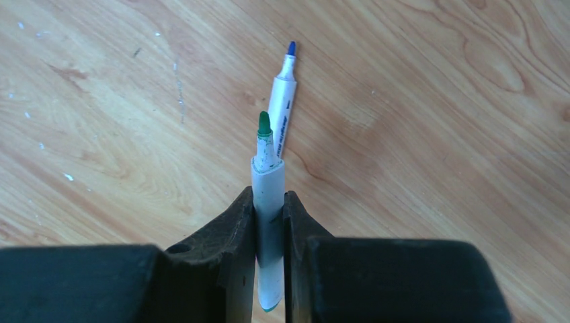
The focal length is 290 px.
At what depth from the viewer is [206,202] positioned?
19.8 cm

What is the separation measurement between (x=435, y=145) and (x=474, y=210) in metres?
0.055

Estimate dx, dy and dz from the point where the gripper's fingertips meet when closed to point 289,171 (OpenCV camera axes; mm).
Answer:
(11, -10, 37)

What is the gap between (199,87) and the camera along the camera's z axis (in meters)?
0.173

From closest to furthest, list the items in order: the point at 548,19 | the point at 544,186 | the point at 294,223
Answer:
the point at 294,223 → the point at 548,19 → the point at 544,186

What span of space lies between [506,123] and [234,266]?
17.9cm

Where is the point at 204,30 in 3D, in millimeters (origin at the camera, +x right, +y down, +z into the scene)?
(-44, -73, 162)

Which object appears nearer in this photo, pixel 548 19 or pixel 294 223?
pixel 294 223

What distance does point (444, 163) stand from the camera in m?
0.177

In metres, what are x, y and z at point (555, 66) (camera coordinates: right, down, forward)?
(0.148, -0.050, 0.155)

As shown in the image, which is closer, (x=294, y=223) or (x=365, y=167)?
(x=294, y=223)

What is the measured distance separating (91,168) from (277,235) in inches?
6.02

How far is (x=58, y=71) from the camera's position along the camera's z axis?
0.577 ft

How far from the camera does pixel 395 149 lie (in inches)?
6.96

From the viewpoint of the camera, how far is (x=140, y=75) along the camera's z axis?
0.568 feet

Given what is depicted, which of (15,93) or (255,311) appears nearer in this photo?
(15,93)

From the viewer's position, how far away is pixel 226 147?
0.604ft

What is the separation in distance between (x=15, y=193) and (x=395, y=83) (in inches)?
10.68

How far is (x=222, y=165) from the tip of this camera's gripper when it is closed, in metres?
0.053

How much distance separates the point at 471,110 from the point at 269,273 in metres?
0.145

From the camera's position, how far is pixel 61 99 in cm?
18.1

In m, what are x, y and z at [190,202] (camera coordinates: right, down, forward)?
(-0.063, 0.029, 0.199)

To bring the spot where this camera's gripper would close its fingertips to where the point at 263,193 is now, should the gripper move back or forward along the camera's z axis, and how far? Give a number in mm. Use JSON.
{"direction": "back", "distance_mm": 41}

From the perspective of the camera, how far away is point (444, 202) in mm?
186

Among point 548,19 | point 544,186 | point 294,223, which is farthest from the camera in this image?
point 544,186

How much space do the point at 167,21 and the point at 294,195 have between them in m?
0.122

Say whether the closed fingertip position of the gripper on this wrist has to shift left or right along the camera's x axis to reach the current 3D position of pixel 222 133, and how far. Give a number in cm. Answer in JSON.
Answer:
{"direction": "left", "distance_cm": 3.1}
